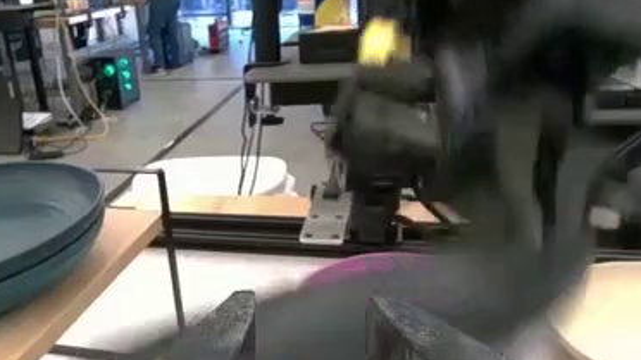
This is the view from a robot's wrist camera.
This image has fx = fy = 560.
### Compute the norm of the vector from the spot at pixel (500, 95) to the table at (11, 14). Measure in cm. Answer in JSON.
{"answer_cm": 397.2}

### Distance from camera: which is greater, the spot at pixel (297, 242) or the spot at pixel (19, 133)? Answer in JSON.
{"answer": "spot at pixel (19, 133)"}

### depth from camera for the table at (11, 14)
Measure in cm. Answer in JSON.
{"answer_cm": 348.9}

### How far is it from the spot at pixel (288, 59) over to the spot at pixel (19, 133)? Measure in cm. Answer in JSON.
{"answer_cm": 306.0}

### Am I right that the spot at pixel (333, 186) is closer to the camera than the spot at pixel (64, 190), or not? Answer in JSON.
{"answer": false}

